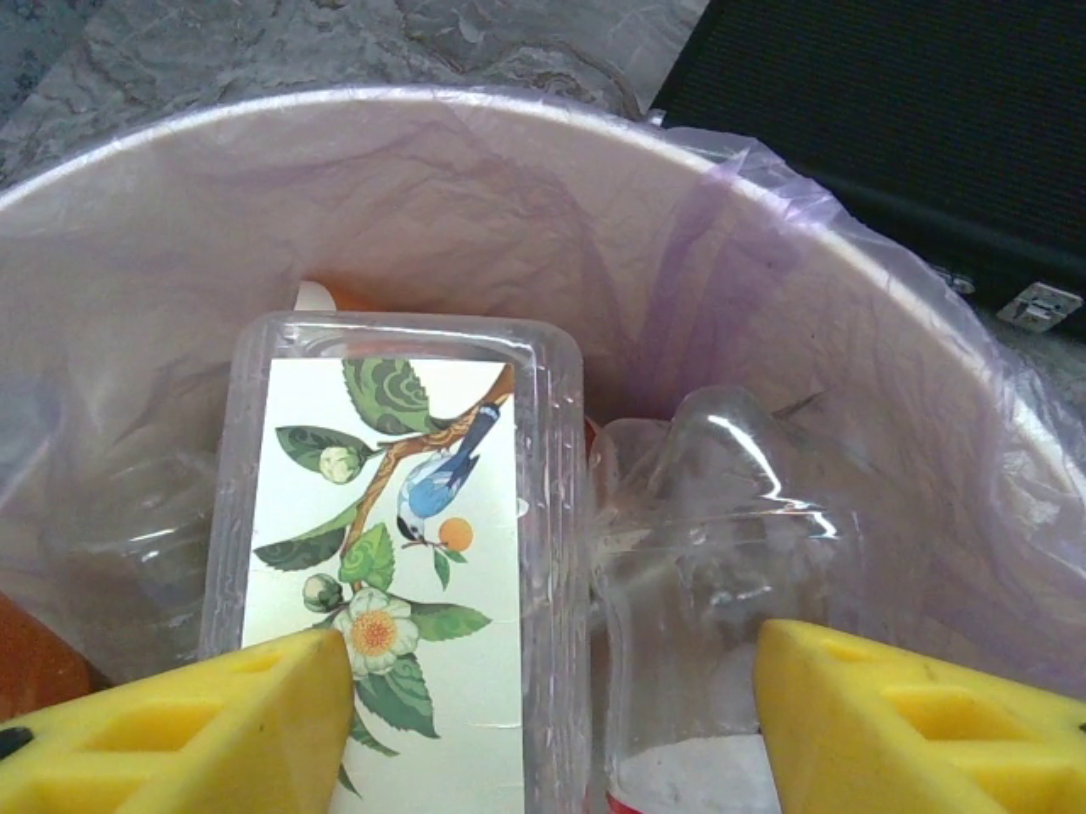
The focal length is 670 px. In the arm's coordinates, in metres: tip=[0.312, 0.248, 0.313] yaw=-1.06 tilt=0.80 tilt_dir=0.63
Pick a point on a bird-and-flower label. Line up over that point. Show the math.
Bird-and-flower label: at (408, 560)
Where the gripper would land: (553, 658)
Error right in the picture ≈ -0.019 m
Error up in the picture ≈ 0.013 m
Picture right, in the arm's axes = (cos(yaw), sin(yaw)) = (cos(-1.06), sin(-1.06)) = (0.489, -0.872)
Picture up, in the arm's axes = (-sin(yaw), cos(yaw)) = (0.872, 0.489)
Move = error right × picture right + error up × picture up = -0.019 × (0.489, -0.872) + 0.013 × (0.872, 0.489) = (0.002, 0.023) m
Goal = tip + move = (0.312, 0.248) + (0.002, 0.023) = (0.314, 0.271) m
Distance to move = √(0.002² + 0.023²) = 0.023 m
Lined up already (within 0.02 m)? 0.023 ≥ 0.02, so no
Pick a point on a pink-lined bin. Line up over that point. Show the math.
Pink-lined bin: at (511, 128)
Where the gripper would land: (553, 658)
Error right in the picture ≈ -0.005 m
Error up in the picture ≈ 0.093 m
Picture right, in the arm's axes = (cos(yaw), sin(yaw)) = (cos(-1.06), sin(-1.06)) = (0.489, -0.872)
Picture up, in the arm's axes = (-sin(yaw), cos(yaw)) = (0.872, 0.489)
Move = error right × picture right + error up × picture up = -0.005 × (0.489, -0.872) + 0.093 × (0.872, 0.489) = (0.079, 0.050) m
Goal = tip + move = (0.312, 0.248) + (0.079, 0.050) = (0.391, 0.298) m
Distance to move = √(0.079² + 0.050²) = 0.093 m
Lined up already (within 0.02 m)? 0.093 ≥ 0.02, so no
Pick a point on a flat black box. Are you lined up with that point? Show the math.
Flat black box: at (883, 102)
Where the gripper would land: (553, 658)
Error right in the picture ≈ 0.170 m
Error up in the picture ≈ 0.291 m
Picture right, in the arm's axes = (cos(yaw), sin(yaw)) = (cos(-1.06), sin(-1.06)) = (0.489, -0.872)
Picture up, in the arm's axes = (-sin(yaw), cos(yaw)) = (0.872, 0.489)
Move = error right × picture right + error up × picture up = 0.170 × (0.489, -0.872) + 0.291 × (0.872, 0.489) = (0.337, -0.006) m
Goal = tip + move = (0.312, 0.248) + (0.337, -0.006) = (0.649, 0.242) m
Distance to move = √(0.337² + (-0.006)²) = 0.337 m
Lined up (within 0.02 m)? 0.337 ≥ 0.02, so no
